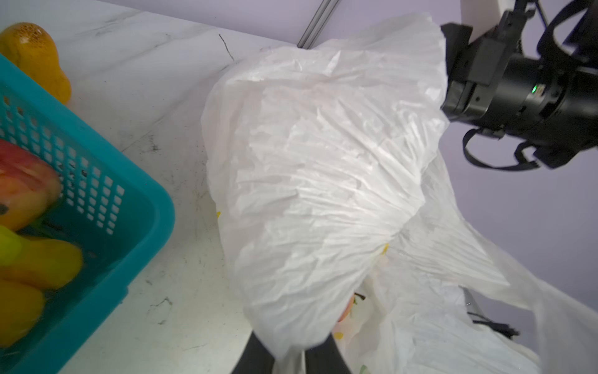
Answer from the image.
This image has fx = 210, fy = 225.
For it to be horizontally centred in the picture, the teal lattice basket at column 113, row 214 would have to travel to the right.
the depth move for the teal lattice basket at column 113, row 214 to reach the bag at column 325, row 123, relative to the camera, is closer
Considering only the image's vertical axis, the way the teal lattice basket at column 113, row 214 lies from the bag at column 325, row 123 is down.
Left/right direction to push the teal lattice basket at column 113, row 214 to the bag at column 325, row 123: right.
